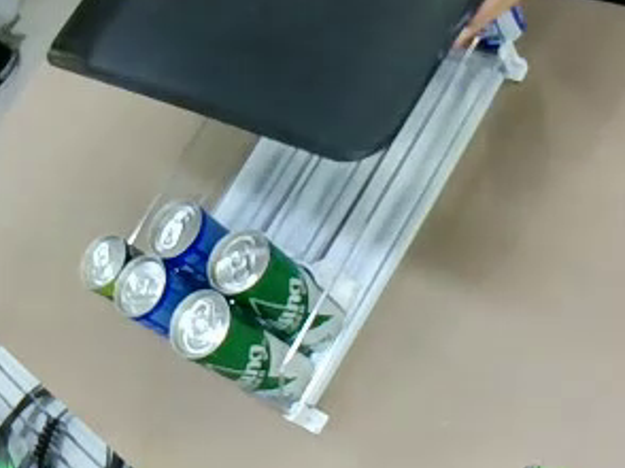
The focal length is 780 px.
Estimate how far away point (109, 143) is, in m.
0.93
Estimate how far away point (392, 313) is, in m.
0.64
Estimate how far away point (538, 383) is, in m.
0.56
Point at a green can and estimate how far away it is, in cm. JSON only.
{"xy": [211, 332], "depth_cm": 54.0}
